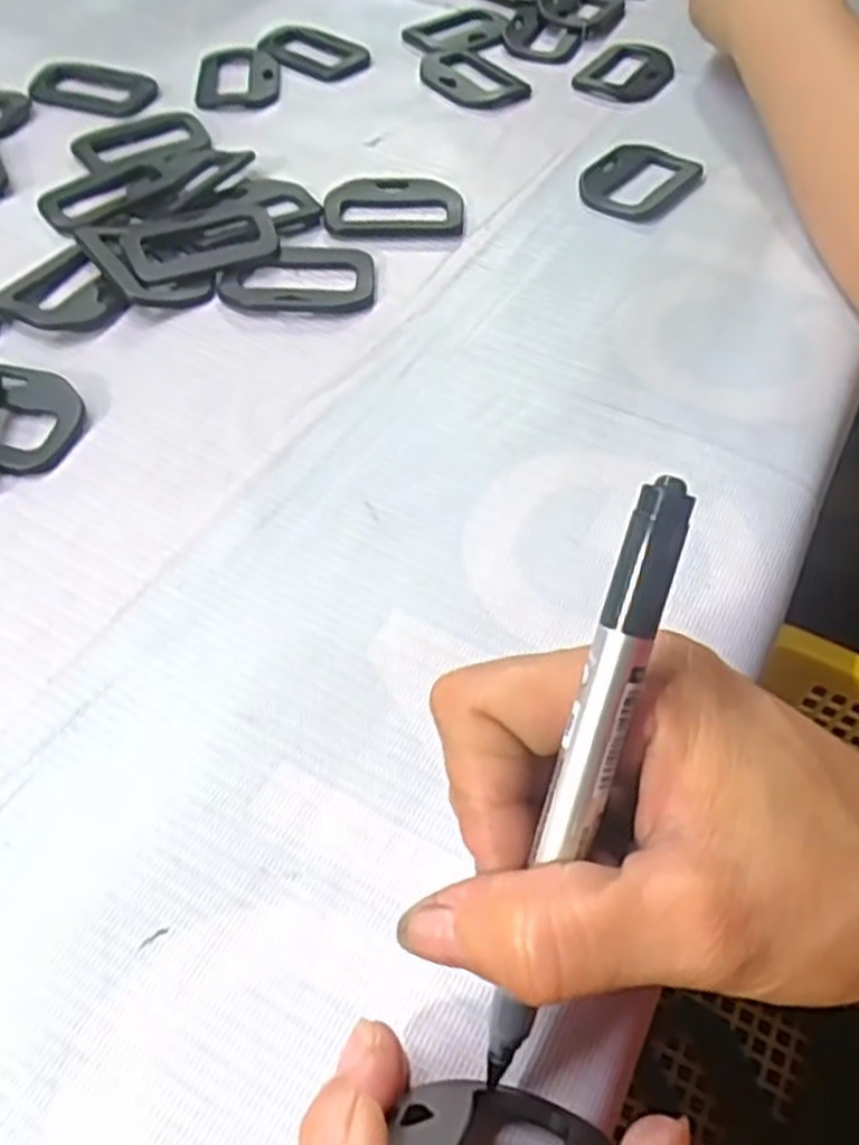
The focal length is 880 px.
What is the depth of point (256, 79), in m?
0.454
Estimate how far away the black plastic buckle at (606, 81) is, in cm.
47.2
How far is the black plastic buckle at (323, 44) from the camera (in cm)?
47.9
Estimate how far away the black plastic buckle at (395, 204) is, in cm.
38.6
